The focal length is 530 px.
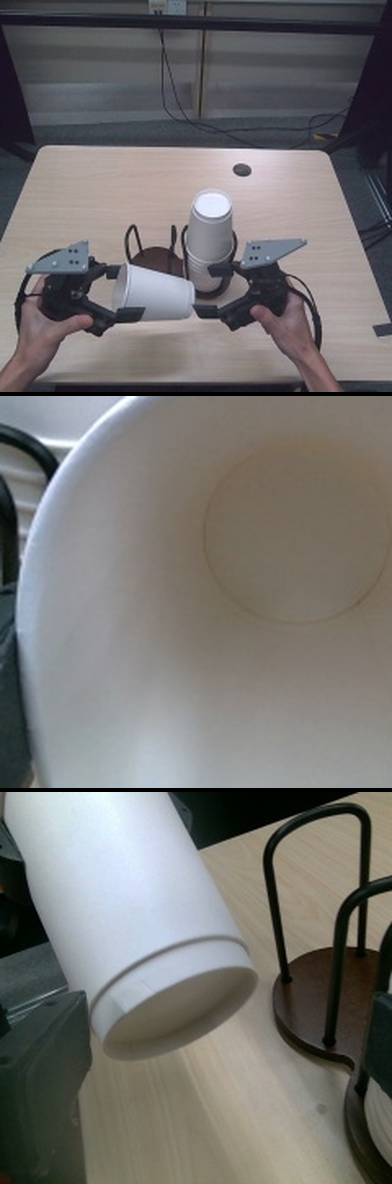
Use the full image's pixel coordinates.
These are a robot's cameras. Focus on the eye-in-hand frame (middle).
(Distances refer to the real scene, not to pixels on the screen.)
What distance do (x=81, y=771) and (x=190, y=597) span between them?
0.197 feet

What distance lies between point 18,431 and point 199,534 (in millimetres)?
83

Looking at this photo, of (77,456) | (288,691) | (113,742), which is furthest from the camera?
(288,691)

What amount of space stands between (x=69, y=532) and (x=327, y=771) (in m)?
0.06

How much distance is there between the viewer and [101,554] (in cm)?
8.7

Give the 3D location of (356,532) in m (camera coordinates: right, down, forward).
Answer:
(0.043, -0.016, 0.139)

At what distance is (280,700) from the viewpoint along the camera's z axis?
0.12m

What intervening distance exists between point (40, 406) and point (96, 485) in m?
0.12

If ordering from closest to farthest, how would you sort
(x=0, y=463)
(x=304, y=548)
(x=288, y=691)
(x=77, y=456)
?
(x=77, y=456) → (x=288, y=691) → (x=304, y=548) → (x=0, y=463)

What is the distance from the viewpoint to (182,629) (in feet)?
0.41

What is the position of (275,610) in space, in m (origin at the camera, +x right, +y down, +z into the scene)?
(0.024, 0.005, 0.158)

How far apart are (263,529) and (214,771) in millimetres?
69

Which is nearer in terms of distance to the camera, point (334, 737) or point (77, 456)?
point (77, 456)

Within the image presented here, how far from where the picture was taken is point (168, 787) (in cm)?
9.4

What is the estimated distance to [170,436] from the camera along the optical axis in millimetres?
79

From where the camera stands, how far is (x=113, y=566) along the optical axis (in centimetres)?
9.2

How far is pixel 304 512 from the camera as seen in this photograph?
0.456 feet

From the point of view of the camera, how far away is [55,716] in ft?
0.26

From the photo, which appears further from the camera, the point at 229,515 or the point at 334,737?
the point at 229,515

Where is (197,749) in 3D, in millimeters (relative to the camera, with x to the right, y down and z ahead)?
(0, 30, 103)

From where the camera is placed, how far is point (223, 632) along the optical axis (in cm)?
14.1

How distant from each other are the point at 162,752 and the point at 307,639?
0.06 meters

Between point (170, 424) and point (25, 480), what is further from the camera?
point (25, 480)
